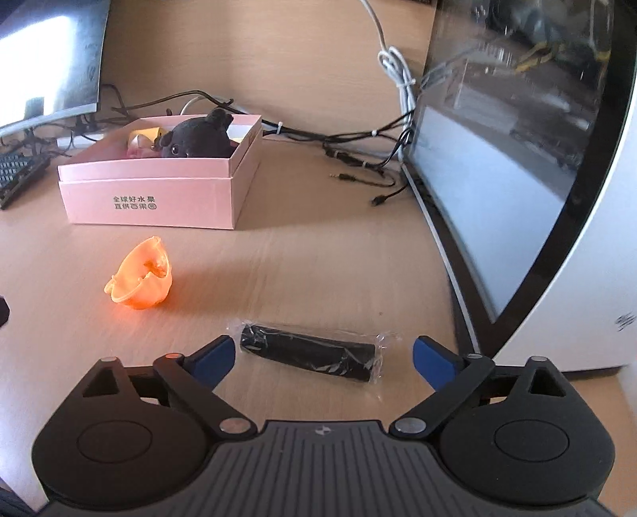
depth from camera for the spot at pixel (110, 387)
Around 2.6 in.
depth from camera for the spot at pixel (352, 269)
Around 9.6 in.
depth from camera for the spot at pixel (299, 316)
Around 7.7 in.
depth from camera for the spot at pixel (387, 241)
Around 11.2 in.
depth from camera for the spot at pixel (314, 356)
Around 6.0 in.
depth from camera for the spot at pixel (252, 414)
Around 5.4 in.
